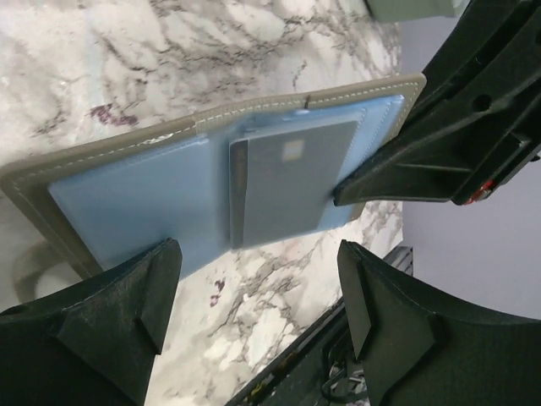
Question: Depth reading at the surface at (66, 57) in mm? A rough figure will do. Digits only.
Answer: 150

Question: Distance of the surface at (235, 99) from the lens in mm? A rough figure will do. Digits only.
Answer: 245

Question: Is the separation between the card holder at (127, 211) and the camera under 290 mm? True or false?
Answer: true

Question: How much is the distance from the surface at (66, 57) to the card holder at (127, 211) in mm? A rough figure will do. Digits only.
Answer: 87

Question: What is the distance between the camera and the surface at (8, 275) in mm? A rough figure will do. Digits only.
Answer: 135

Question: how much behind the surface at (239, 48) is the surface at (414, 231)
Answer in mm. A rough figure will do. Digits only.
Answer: 442

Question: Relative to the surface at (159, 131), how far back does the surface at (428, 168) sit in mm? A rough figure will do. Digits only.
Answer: 73

